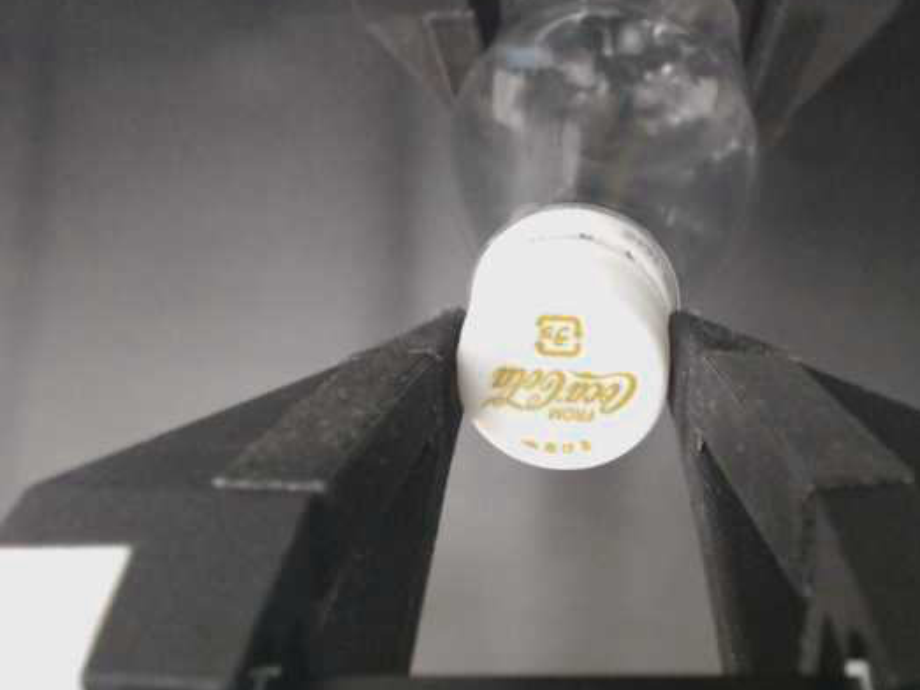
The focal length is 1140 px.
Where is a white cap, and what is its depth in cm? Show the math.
Pixel: (572, 296)
Edges: (549, 468), (584, 206)
Size in the image = sqrt((584 - 549)^2 + (468 - 206)^2) = 264 px
Actual size: about 4.0 cm
Depth = focal length * actual size / size in the image = 1140 * 4.0 / 264 = 17.3 cm
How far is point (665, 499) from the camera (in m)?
0.41
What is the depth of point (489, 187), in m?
0.22
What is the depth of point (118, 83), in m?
0.36
